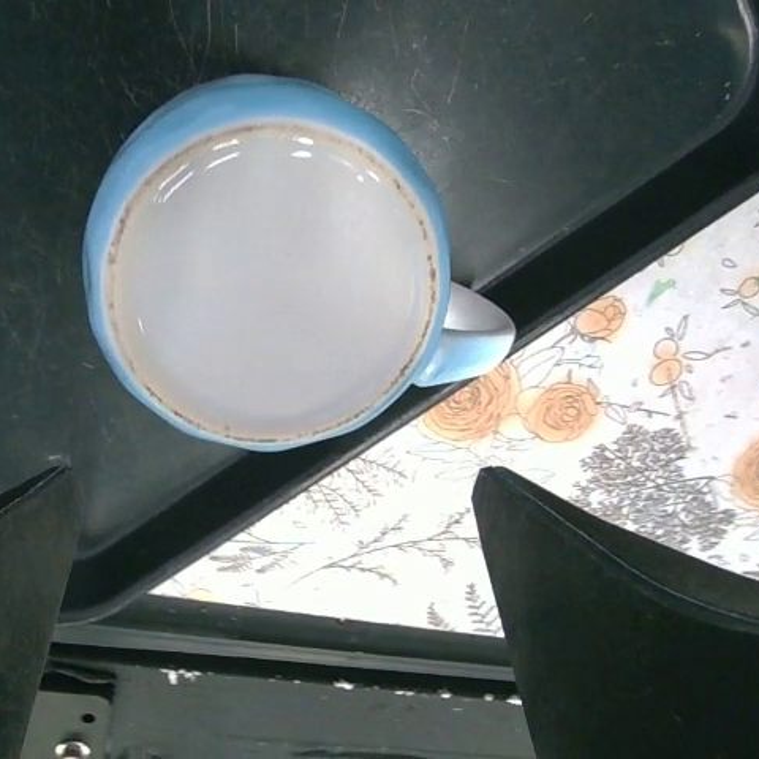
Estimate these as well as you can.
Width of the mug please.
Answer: 0.079 metres, roughly.
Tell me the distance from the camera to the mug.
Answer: Around 0.146 metres.
